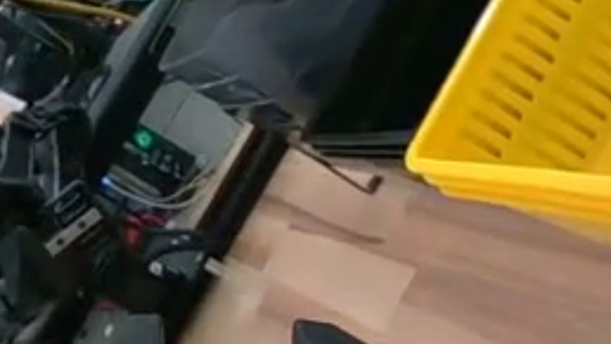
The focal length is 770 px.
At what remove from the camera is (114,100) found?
1065 mm

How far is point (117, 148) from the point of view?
1067 millimetres

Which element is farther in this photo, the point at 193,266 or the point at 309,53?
the point at 193,266

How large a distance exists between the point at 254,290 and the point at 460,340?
0.863ft

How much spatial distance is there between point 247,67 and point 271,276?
0.874 ft

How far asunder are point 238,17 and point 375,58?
72mm

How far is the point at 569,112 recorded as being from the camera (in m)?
0.28

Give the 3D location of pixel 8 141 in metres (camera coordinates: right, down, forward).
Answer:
(-0.314, -0.034, 0.774)

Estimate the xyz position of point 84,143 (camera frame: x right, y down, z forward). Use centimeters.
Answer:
(-27.0, -3.5, 90.6)

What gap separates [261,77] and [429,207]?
15.0 centimetres

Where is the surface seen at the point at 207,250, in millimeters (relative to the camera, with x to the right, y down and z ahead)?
(-94, 73, 714)

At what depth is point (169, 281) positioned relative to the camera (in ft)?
2.33

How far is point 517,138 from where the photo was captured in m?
0.28

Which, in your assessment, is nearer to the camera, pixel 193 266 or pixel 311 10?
pixel 311 10

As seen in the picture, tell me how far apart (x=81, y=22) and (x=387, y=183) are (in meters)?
1.07

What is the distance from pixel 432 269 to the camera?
44.5cm

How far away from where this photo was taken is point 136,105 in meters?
1.08

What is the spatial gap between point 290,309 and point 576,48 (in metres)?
0.33

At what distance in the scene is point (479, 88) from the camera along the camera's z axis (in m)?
0.27

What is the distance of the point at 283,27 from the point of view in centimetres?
38.4
